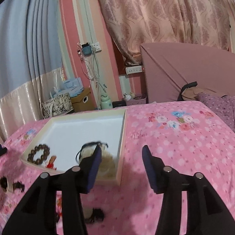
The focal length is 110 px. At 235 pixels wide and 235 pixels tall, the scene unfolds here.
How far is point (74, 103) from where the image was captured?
863mm

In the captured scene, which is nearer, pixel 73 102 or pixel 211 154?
pixel 211 154

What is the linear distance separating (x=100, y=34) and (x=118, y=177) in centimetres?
104.9

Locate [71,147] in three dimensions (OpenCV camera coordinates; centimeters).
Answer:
(-13.7, 8.8, 30.1)

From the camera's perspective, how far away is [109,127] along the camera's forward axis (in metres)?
0.347

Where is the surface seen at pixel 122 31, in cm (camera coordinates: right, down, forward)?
(3.6, -71.6, 71.8)

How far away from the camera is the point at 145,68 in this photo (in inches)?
32.00

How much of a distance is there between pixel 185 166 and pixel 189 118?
17.4 centimetres

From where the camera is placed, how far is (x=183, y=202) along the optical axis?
0.394ft

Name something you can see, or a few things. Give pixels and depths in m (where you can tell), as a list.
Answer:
- small red charm (51, 163): 0.248 m
- pink bedspread (184, 144): 0.220 m
- brown bead bracelet (38, 153)
- purple blanket (229, 112)
- shallow white box (121, 144)
- brown band (5, 182)

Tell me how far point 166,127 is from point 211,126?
14.9cm

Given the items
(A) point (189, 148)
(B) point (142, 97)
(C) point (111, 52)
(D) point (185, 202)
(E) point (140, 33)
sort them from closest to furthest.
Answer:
(D) point (185, 202) → (A) point (189, 148) → (E) point (140, 33) → (C) point (111, 52) → (B) point (142, 97)

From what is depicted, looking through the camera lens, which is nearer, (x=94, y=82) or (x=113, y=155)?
(x=113, y=155)

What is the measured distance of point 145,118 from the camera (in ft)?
1.092

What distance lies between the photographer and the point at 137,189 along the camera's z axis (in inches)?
6.57

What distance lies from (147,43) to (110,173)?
0.938 meters

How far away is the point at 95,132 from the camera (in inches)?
13.27

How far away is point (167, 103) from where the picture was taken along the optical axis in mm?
397
